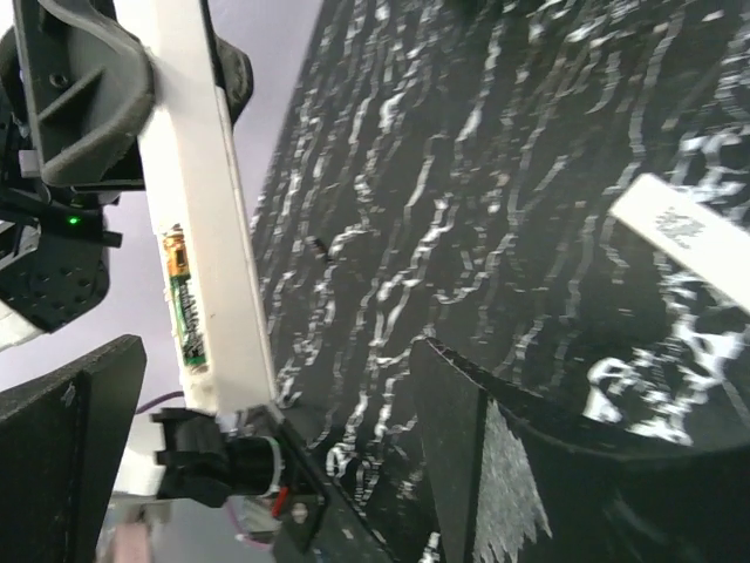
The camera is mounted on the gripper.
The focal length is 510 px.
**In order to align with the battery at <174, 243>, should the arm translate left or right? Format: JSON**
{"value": "left"}

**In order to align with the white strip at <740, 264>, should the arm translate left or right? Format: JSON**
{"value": "right"}

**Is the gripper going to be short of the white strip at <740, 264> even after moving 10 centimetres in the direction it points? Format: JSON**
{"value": false}

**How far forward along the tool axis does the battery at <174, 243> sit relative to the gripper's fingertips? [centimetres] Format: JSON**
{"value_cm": 3.4}

